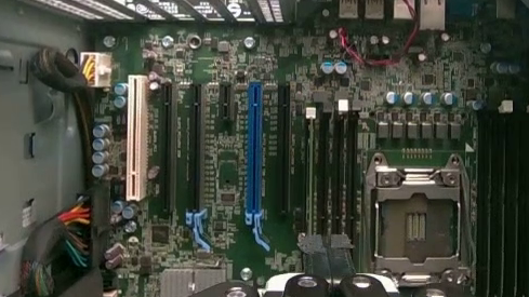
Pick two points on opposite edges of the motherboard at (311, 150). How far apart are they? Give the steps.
Physical size ≈ 27.4 cm
Edges: (95, 175), (477, 131)
Apparent size = √((477 - 95)² + (175 - 131)²) = 385 px
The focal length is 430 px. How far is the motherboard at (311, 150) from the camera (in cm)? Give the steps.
Distance = focal length × physical size / apparent size = 430 × 27.4 / 385 = 30.6 cm
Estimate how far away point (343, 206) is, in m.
0.304
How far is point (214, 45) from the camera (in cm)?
30.5
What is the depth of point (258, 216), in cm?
29.3
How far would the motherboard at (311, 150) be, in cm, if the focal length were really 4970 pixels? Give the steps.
Distance = focal length × physical size / apparent size = 4970 × 27.4 / 385 = 353.7 cm
